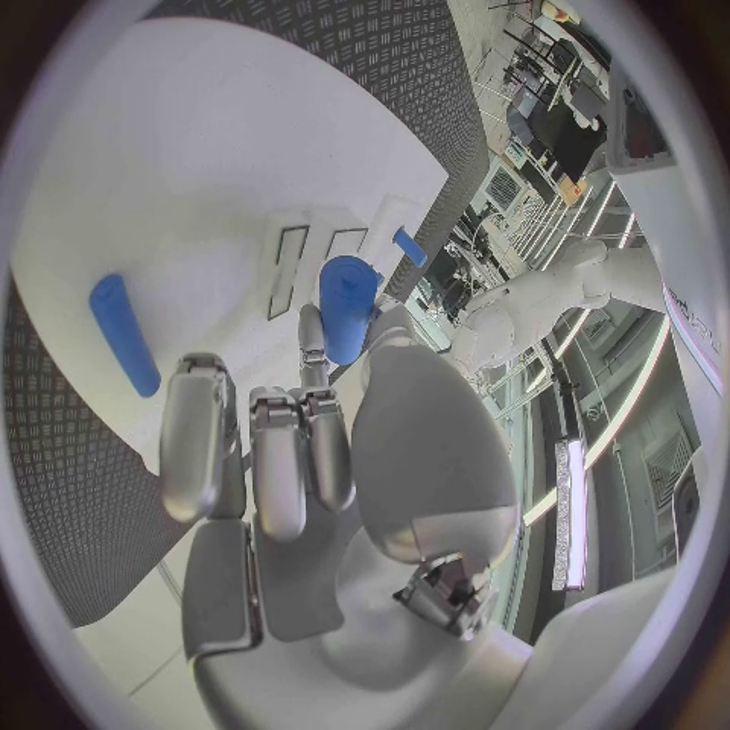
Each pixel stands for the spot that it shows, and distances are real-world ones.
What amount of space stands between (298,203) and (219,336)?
0.270 ft

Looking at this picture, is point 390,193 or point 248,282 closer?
point 248,282

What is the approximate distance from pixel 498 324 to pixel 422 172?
228 mm

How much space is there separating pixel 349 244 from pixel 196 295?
105 millimetres

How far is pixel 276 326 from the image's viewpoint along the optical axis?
0.161 metres

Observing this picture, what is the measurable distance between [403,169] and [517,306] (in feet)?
0.938

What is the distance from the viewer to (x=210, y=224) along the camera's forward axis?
2.66 inches

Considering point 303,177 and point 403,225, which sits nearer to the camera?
point 303,177

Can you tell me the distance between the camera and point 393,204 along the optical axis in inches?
7.17

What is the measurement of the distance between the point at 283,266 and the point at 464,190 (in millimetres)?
473

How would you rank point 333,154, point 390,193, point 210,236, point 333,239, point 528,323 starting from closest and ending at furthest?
point 210,236 → point 333,154 → point 333,239 → point 390,193 → point 528,323

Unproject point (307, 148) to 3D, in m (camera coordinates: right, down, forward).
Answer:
(-0.025, -0.087, 0.079)

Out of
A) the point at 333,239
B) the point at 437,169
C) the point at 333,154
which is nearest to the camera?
the point at 333,154

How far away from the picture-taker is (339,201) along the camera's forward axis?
125 millimetres

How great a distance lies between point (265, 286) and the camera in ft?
0.380

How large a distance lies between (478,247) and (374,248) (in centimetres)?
64.2

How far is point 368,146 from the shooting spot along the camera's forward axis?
0.107 m

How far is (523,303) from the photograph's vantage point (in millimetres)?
288

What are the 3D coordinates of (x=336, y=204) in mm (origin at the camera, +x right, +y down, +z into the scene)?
(-14, -89, 125)

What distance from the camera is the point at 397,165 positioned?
14.2cm

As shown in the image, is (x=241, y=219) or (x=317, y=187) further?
(x=317, y=187)

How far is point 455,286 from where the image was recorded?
5.336ft

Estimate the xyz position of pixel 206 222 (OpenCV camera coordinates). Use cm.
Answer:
(-6.5, -4.9, 6.5)
